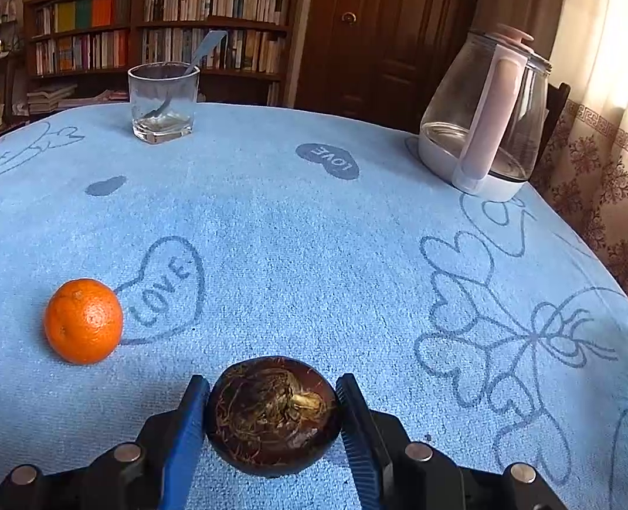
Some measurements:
How far away does the spot at (119, 55) sit from the point where this was shot?
=> 5.1 feet.
How far away does the spot at (6, 55) sit from the point where this was shot?
=> 4.2 feet.
How far away does the spot at (278, 359) sit from the point where this was shot?
=> 0.4 feet.
How far away does the spot at (27, 165) sit from the point where this was shot?
=> 0.8 feet.
How far away does the spot at (376, 38) sit from the point where this was shot?
=> 5.4 feet.
